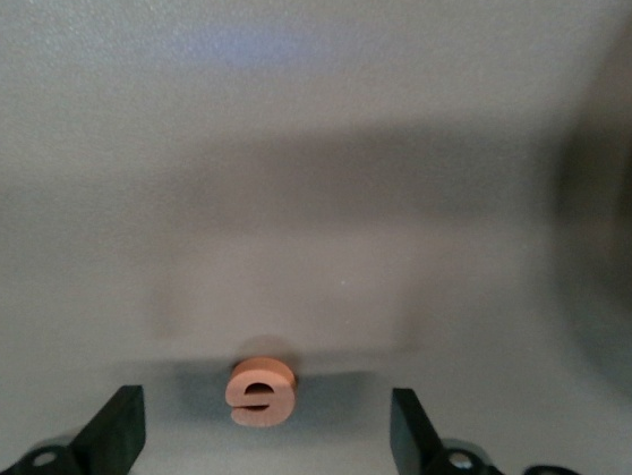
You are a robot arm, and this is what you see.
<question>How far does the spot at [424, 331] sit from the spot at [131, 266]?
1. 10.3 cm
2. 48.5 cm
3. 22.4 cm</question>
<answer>1</answer>
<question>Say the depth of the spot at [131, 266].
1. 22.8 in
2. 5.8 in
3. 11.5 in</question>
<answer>2</answer>
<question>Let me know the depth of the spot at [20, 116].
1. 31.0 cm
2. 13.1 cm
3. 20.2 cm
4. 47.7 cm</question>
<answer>2</answer>
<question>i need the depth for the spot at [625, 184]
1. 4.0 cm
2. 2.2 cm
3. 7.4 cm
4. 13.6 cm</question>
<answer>4</answer>
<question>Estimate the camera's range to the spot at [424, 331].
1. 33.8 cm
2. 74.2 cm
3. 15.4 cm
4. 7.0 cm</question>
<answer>3</answer>
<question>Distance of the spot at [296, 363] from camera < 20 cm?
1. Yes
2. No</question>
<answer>1</answer>
